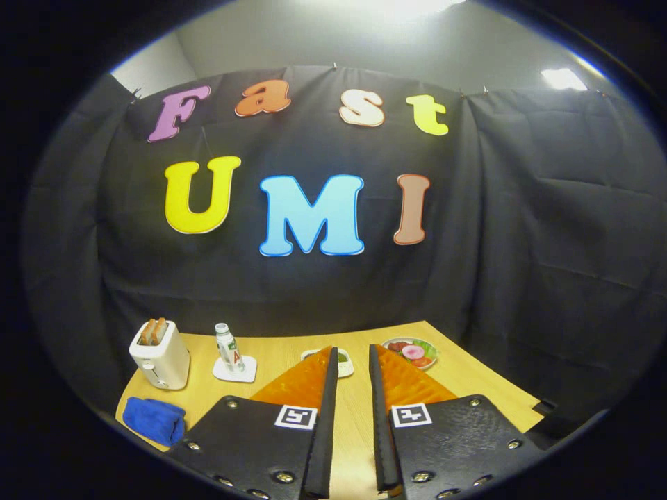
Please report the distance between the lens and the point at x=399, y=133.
approx. 0.759 m
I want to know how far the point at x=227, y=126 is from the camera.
approx. 0.639 m
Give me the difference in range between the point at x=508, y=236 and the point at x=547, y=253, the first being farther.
approx. 0.148 m
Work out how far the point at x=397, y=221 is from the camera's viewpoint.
approx. 0.793 m
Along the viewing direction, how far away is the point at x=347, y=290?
approx. 0.790 m
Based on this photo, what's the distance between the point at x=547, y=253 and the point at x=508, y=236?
approx. 0.185 m
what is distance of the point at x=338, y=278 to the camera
approx. 0.776 m
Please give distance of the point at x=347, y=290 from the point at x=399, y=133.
approx. 0.722 m
